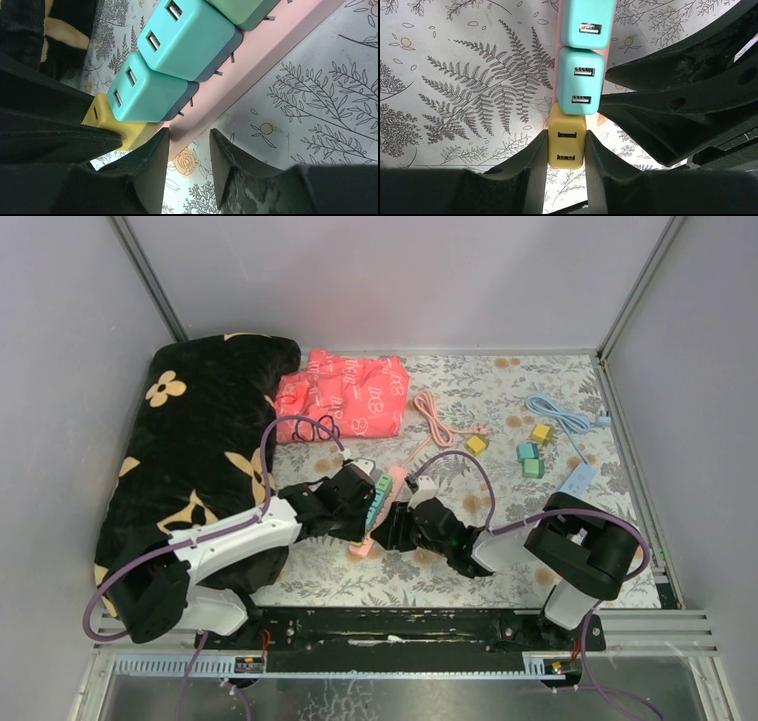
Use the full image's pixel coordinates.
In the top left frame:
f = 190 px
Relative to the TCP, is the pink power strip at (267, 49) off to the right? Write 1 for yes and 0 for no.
1

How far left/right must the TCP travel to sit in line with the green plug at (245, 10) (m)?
0.028 m to the right

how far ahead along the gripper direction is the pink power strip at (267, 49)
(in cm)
1.2 cm

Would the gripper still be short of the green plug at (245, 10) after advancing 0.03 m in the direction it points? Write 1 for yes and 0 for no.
0

